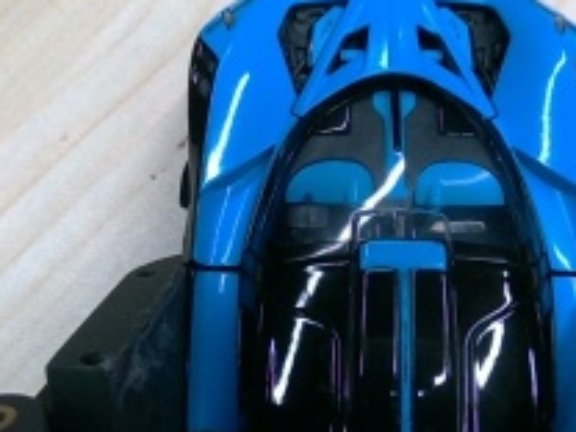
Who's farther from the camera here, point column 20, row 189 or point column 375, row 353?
point column 20, row 189
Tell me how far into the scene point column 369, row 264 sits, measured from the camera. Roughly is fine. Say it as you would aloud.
three inches
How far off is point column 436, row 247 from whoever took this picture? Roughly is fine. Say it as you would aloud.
three inches
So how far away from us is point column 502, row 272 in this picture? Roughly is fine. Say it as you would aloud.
three inches
